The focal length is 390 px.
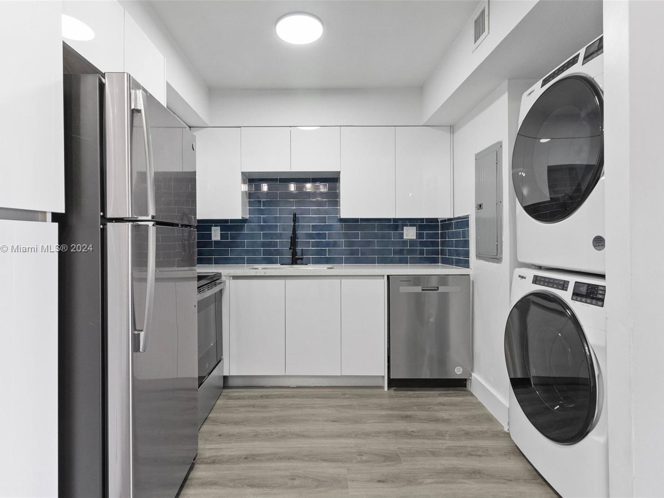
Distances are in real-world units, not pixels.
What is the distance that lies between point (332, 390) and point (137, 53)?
8.18 feet

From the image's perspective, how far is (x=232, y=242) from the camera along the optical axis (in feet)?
11.8

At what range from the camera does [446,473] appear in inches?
74.3

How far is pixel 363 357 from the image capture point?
3.02 metres

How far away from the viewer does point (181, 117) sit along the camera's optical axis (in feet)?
9.93

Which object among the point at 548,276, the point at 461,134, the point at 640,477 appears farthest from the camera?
the point at 461,134

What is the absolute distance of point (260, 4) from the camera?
82.4 inches

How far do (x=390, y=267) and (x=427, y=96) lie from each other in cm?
140

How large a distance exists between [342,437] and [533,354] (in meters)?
1.13

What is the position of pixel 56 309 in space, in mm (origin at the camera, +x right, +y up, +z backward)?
(-750, -163, -1027)

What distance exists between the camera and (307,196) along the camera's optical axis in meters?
3.64

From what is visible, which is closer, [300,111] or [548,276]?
[548,276]

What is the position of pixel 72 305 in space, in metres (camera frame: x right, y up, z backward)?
(-0.81, -0.18, -1.18)

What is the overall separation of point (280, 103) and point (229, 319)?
6.01 ft

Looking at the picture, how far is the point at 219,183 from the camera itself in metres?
3.28

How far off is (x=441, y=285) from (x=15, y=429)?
2.60 m

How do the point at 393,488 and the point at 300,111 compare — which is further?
the point at 300,111

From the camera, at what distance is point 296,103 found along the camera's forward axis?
3264 mm

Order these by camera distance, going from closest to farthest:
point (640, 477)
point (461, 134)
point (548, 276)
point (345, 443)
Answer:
point (640, 477)
point (548, 276)
point (345, 443)
point (461, 134)

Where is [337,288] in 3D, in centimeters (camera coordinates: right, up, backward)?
(4, -31, -301)

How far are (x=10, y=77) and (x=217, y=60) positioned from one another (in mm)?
2120

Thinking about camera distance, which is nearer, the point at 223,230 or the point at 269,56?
the point at 269,56

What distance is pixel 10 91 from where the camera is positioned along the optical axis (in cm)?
82
